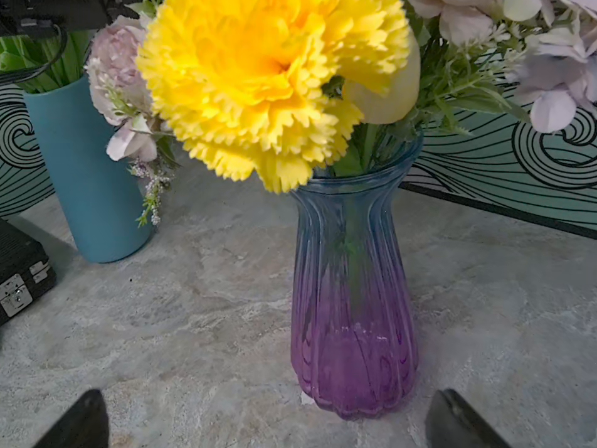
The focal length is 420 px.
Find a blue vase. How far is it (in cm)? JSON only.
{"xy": [98, 192], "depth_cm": 50.6}
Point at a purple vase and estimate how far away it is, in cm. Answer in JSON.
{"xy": [353, 328], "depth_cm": 30.2}
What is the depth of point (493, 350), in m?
0.383
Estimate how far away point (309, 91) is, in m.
0.110
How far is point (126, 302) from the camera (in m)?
0.490
